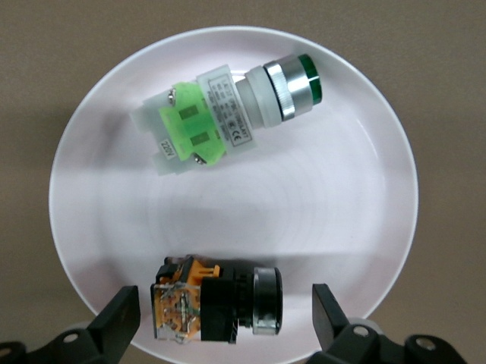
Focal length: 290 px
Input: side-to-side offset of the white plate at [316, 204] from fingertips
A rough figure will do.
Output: right 0.05 m
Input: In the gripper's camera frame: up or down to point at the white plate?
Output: up
